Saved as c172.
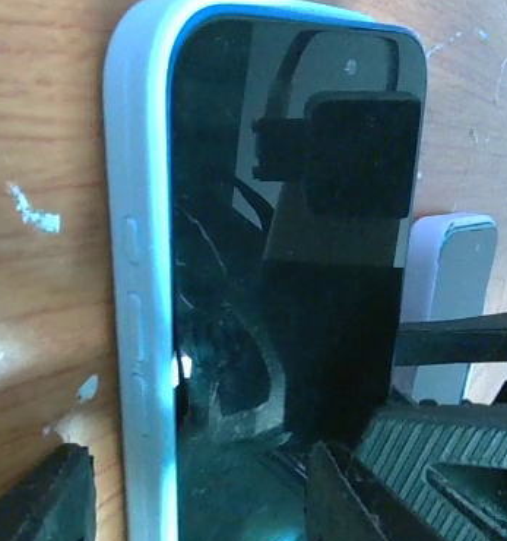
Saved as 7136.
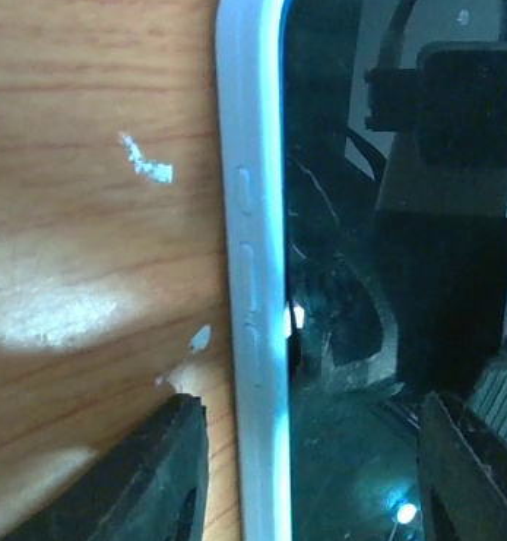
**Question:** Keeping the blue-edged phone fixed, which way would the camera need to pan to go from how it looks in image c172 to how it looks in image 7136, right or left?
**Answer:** left

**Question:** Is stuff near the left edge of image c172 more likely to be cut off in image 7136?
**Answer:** no

